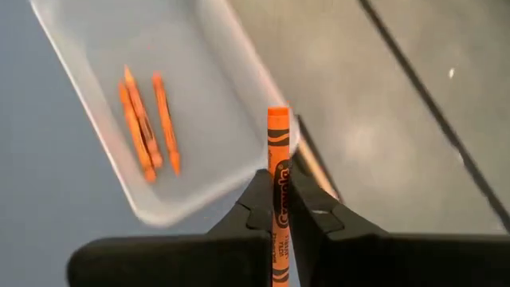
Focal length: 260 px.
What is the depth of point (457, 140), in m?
1.378
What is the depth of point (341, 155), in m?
1.204
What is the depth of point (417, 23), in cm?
150.5
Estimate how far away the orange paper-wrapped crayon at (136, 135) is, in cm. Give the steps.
Real size ≈ 9.2 cm
Edges: (119, 84), (152, 181)
Apparent size = sqrt((152 - 119)^2 + (181 - 84)^2) = 102 px
Distance = focal length * real size / apparent size = 260 * 9.2 / 102 = 23.5 cm
